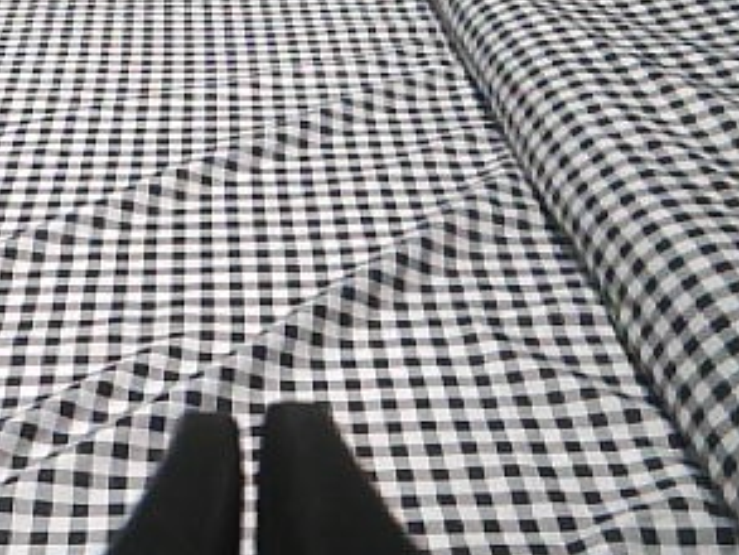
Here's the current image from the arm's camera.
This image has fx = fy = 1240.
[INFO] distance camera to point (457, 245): 0.91 m
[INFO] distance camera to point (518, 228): 0.93 m
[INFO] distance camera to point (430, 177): 0.99 m
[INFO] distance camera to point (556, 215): 0.91 m
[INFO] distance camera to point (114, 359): 0.80 m
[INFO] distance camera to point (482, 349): 0.82 m
